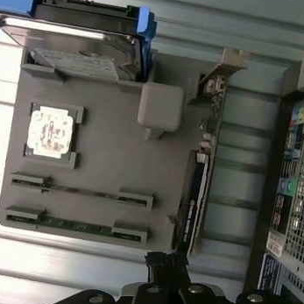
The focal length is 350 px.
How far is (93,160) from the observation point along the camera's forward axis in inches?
14.18

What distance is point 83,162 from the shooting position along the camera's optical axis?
1.181 feet

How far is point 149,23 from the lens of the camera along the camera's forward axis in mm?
209

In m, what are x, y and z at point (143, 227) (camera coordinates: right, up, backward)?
(-0.009, -0.079, -0.359)

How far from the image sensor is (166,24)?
37.2 cm

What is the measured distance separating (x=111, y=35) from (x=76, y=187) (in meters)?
0.19

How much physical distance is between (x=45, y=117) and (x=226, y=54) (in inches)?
7.56

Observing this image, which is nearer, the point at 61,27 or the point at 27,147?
the point at 61,27

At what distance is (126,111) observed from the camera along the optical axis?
36.1cm

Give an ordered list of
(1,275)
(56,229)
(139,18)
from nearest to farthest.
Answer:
(139,18), (56,229), (1,275)

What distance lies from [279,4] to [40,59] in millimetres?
260

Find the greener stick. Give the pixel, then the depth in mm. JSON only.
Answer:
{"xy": [77, 224], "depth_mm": 352}

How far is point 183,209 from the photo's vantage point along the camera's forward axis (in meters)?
0.30

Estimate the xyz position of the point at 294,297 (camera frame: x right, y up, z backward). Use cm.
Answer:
(12.9, -13.2, -30.8)

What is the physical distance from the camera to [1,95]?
36.8 cm

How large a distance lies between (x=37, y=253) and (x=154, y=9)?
0.956ft

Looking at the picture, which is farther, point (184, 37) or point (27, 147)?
point (184, 37)

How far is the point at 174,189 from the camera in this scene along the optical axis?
36.1 cm
